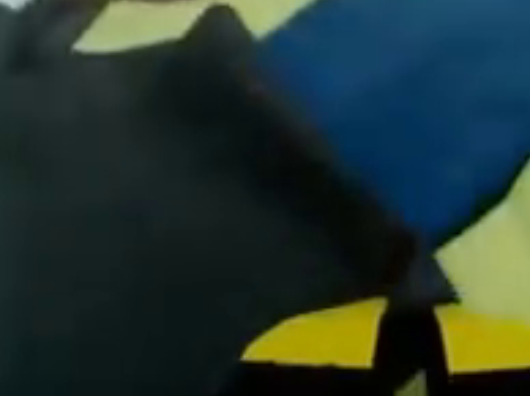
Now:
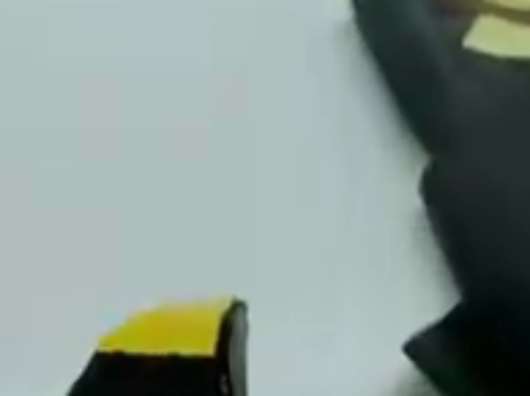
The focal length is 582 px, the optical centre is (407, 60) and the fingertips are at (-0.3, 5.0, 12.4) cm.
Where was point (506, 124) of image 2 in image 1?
[79, 147]
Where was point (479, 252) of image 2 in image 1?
out of view
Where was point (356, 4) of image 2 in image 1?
out of view
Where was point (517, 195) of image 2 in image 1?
[22, 258]
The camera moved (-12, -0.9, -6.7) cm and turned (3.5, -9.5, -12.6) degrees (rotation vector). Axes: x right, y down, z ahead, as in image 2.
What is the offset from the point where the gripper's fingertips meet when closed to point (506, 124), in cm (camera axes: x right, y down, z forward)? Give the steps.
Match in image 1: (79, 147)
Lens distortion: too large to triangulate
Depth by eye ≈ 23.2 cm
Right of the camera = (x - centre x) × depth / focal length = (506 - 407) × 23.2 / 582 = 3.9 cm
Down from the camera = (y - centre y) × depth / focal length = (124 - 60) × 23.2 / 582 = 2.6 cm
Offset = (right, down, depth) - fingertips = (3.9, 2.6, 23.2) - (-0.3, 5.0, 12.4) = (4.2, -2.4, 10.8) cm
If I closed now, would that point be between the fingertips? no
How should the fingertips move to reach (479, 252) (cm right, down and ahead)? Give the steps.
Match in image 1: out of view, so can't triangulate
Depth by eye ≈ 16.7 cm
Right of the camera ≈ 2.2 cm
Down from the camera ≈ 5.8 cm
Offset = (right, down, depth) - fingertips = (2.2, 5.8, 16.7) - (-0.3, 5.0, 12.4) = (2.5, 0.8, 4.3) cm
If I closed now, would that point be between the fingertips? no
